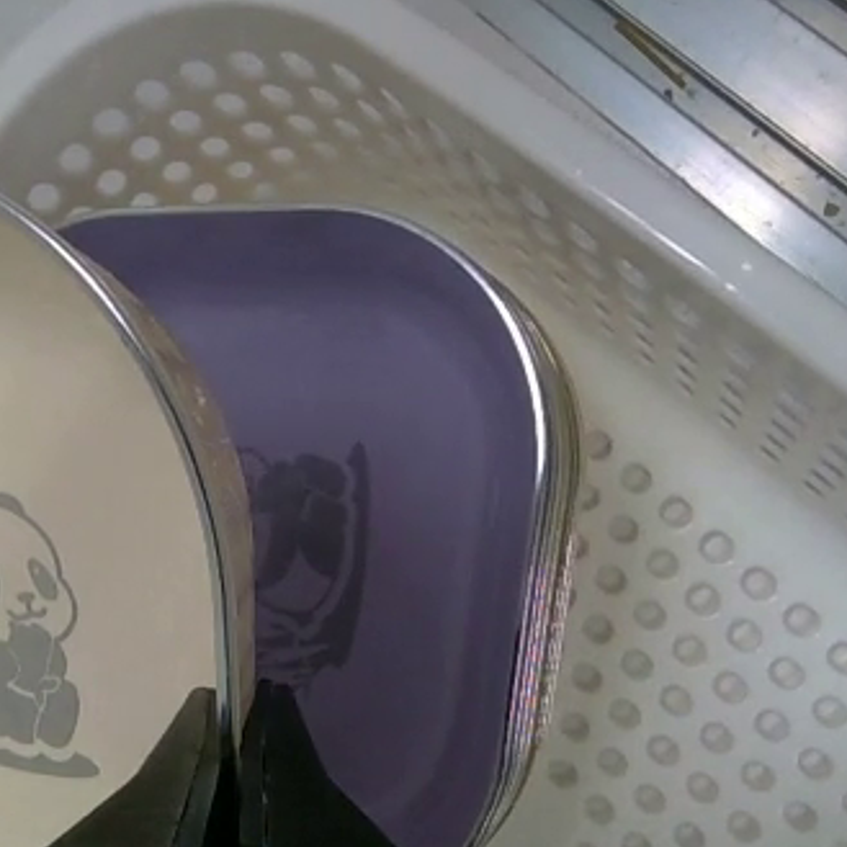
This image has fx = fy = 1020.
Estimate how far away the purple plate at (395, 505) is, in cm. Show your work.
Physical span ≈ 12.1 cm
Edges: (275, 212), (522, 776)
Span in the image = √((522 − 275)² + (776 − 212)²) = 616 px
Distance from the camera = focal length × physical span / span in the image = 1020 × 12.1 / 616 = 20.0 cm
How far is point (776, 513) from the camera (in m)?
0.221
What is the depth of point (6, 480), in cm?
16.8
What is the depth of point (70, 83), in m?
0.206
